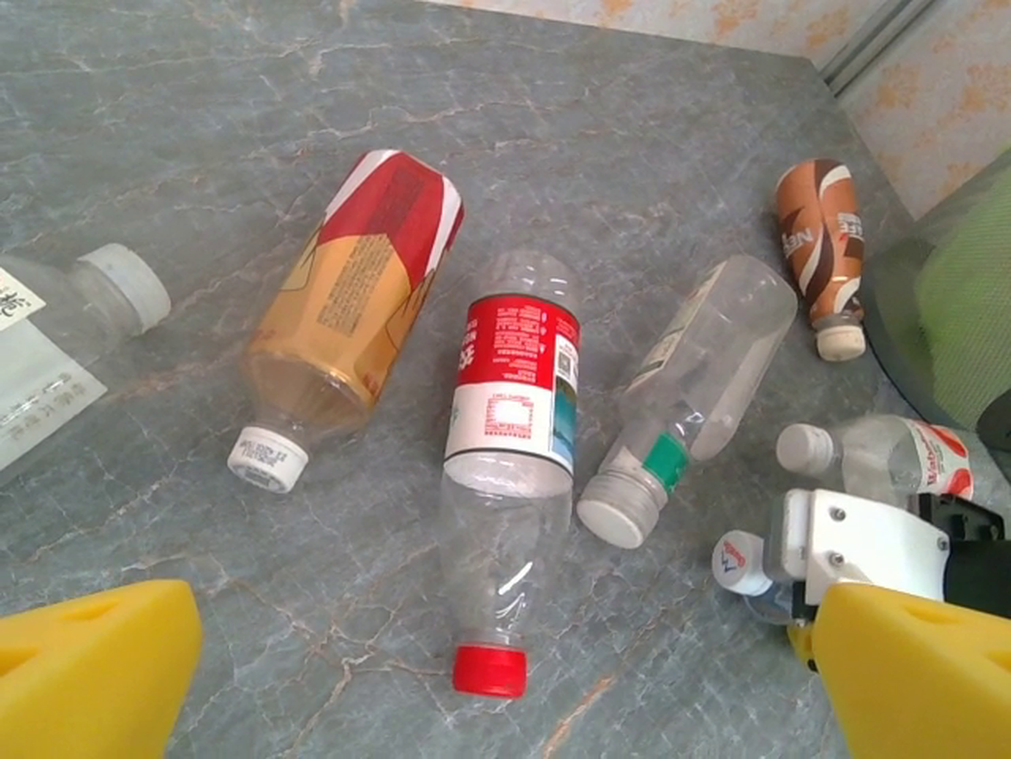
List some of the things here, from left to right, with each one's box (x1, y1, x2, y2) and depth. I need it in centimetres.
clear plastic bottle: [0, 244, 171, 482], 25.5 cm
clear plastic bottle: [227, 150, 463, 493], 26.4 cm
clear plastic bottle: [439, 251, 580, 697], 28.6 cm
clear plastic bottle: [577, 256, 798, 549], 34.3 cm
green mesh basket: [861, 150, 1011, 451], 47.7 cm

